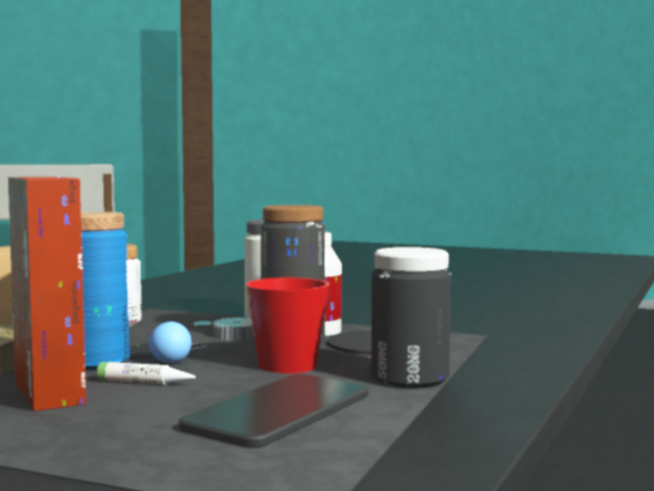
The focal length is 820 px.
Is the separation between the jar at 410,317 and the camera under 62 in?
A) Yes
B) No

A)

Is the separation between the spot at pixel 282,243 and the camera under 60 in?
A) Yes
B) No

A)

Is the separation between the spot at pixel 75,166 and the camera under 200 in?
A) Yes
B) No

A)

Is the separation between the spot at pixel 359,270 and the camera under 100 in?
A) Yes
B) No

A)

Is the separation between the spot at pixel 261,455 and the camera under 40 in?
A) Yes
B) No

A)

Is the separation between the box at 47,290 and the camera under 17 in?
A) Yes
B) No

B)

